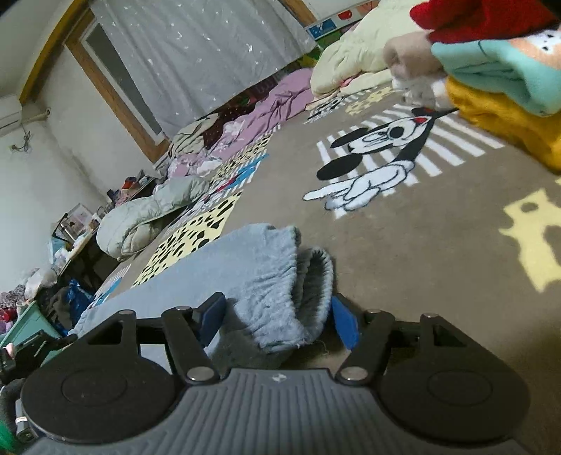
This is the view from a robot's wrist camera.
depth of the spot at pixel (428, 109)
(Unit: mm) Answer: 294 millimeters
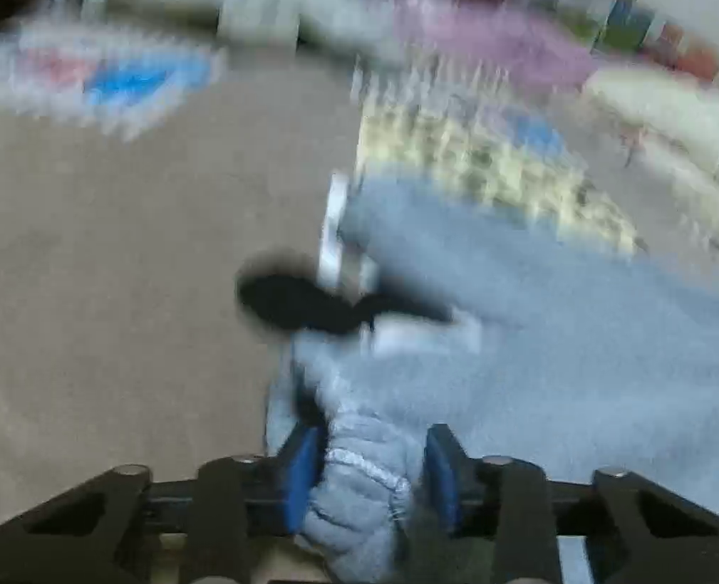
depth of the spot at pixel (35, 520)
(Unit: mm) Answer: 70 millimeters
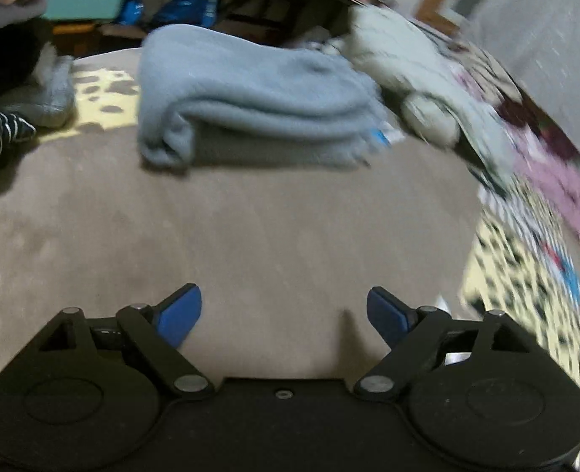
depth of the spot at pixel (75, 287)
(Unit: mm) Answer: 124 millimeters
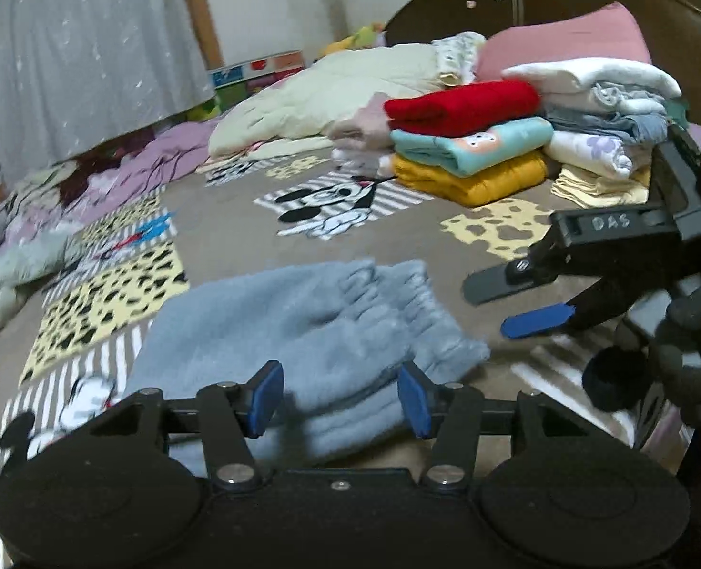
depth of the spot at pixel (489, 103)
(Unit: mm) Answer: 402 millimeters
